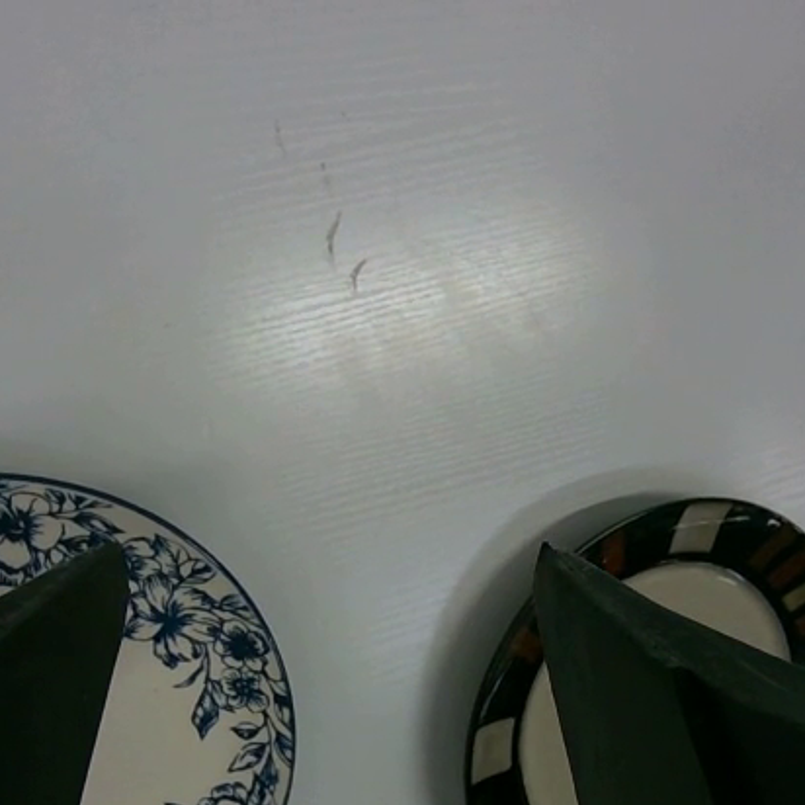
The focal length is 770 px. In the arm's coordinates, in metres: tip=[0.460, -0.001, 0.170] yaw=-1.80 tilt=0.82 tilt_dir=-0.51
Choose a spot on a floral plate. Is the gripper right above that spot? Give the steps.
Floral plate: at (192, 762)
Spot straight below the gripper: (230, 484)
Error right in the picture ≈ -0.017 m
Error up in the picture ≈ -0.110 m
Picture right, in the arm's axes = (cos(yaw), sin(yaw)) = (cos(-1.80), sin(-1.80)) = (-0.227, -0.974)
Picture up, in the arm's axes = (-sin(yaw), cos(yaw)) = (0.974, -0.227)
Move = error right × picture right + error up × picture up = -0.017 × (-0.227, -0.974) + (-0.110) × (0.974, -0.227) = (-0.103, 0.042) m
Target = tip + move = (0.460, -0.001) + (-0.103, 0.042) = (0.357, 0.041) m
Length of the move = √((-0.103)² + 0.042²) = 0.111 m
Lined up (within 0.02 m)? 0.111 ≥ 0.02, so no
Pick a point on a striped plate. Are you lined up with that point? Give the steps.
Striped plate: at (735, 538)
Spot straight below the gripper: (230, 484)
Error right in the picture ≈ 0.233 m
Error up in the picture ≈ -0.033 m
Picture right, in the arm's axes = (cos(yaw), sin(yaw)) = (cos(-1.80), sin(-1.80)) = (-0.227, -0.974)
Picture up, in the arm's axes = (-sin(yaw), cos(yaw)) = (0.974, -0.227)
Move = error right × picture right + error up × picture up = 0.233 × (-0.227, -0.974) + (-0.033) × (0.974, -0.227) = (-0.085, -0.219) m
Target = tip + move = (0.460, -0.001) + (-0.085, -0.219) = (0.375, -0.220) m
Length of the move = √((-0.085)² + (-0.219)²) = 0.235 m
Lined up (within 0.02 m)? 0.235 ≥ 0.02, so no
